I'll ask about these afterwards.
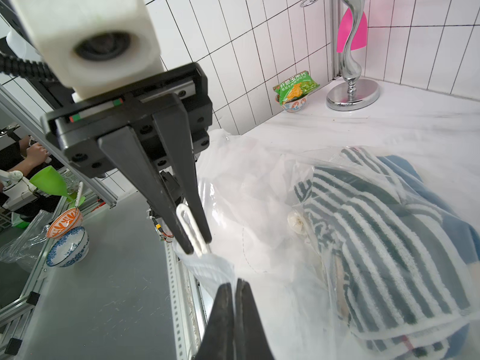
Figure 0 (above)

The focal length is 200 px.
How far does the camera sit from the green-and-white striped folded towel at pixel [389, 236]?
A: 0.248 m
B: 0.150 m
A
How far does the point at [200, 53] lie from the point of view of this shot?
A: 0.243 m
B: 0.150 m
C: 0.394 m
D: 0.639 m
D
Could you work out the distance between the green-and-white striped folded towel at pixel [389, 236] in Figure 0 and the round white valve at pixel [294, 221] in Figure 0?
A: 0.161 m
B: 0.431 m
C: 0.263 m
A
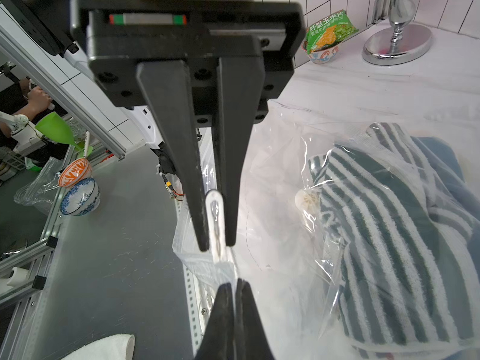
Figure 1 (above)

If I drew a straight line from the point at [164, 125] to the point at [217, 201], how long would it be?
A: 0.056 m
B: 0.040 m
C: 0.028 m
B
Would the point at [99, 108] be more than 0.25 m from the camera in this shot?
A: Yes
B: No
A
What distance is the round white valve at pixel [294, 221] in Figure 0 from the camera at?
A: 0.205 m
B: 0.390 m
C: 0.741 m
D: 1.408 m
B
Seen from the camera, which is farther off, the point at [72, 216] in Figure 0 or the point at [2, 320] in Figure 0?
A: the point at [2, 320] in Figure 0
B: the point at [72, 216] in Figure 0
B
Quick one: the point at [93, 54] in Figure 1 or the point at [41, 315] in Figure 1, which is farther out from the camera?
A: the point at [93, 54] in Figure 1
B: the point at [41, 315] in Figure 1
B
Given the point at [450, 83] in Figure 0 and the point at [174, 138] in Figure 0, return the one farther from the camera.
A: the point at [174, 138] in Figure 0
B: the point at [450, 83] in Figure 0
B
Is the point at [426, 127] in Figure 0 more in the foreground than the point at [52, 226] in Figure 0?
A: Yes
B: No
A
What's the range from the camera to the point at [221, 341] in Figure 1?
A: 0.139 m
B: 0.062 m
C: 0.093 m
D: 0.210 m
B
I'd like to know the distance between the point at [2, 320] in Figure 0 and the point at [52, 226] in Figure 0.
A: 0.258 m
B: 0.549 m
A
